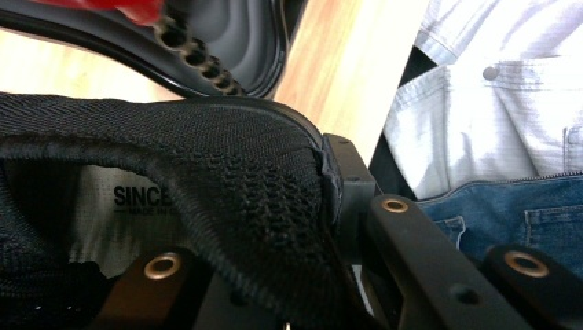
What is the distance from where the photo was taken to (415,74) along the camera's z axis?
43.3 cm

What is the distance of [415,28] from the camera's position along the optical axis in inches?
15.41

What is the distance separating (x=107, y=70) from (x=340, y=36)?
0.324 metres

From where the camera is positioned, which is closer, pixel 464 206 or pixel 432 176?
pixel 464 206

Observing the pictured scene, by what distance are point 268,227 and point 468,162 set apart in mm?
400

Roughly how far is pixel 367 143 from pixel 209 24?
9.37 inches

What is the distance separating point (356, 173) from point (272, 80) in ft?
0.774

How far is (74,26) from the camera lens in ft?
0.721

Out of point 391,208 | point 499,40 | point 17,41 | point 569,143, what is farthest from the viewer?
point 17,41

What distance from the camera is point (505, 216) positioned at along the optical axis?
1.179ft

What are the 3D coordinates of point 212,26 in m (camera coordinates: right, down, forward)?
(-0.076, -0.133, 0.285)

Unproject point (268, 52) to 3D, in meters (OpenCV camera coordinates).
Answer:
(-0.023, -0.112, 0.297)

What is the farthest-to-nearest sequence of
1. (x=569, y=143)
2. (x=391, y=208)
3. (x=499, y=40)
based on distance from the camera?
(x=499, y=40) → (x=569, y=143) → (x=391, y=208)

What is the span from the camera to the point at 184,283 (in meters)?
0.061

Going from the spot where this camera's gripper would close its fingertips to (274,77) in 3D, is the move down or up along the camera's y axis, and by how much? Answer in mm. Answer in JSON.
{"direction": "up", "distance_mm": 91}

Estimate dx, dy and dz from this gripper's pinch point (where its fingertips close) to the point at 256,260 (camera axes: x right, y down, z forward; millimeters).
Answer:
(-17, 17, -52)

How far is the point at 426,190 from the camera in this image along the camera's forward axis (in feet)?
1.443

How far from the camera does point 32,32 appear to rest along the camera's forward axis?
8.43 inches

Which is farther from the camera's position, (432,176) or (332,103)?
(432,176)

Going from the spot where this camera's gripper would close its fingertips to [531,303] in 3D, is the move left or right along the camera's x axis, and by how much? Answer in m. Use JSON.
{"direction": "right", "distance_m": 0.033}

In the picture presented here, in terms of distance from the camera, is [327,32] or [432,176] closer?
[327,32]

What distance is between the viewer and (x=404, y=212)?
3.06 inches

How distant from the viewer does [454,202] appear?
0.405 m

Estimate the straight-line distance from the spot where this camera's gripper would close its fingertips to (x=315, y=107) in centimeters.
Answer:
30.1

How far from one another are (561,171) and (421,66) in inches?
8.45

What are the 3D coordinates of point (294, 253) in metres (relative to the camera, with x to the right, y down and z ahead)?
(0.001, 0.019, 0.063)
